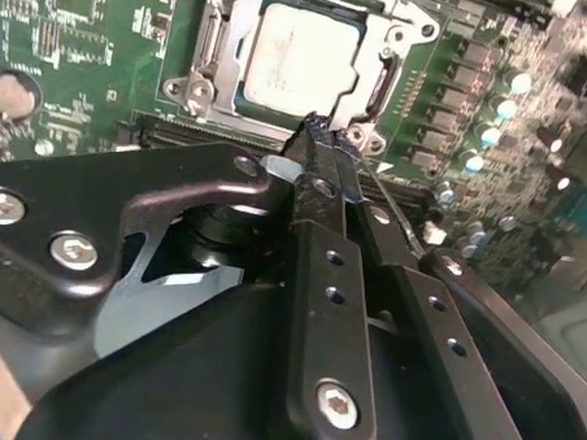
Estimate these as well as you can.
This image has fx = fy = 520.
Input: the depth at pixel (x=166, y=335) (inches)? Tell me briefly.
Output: Around 2.8 in.
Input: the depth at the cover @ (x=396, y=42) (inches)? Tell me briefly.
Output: Around 8.0 in.
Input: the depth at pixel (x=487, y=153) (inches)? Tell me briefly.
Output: Around 9.5 in.
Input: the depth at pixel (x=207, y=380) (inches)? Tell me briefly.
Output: Around 2.6 in.
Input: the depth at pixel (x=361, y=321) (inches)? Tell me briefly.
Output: Around 3.2 in.
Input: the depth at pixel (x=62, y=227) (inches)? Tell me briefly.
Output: Around 2.8 in.
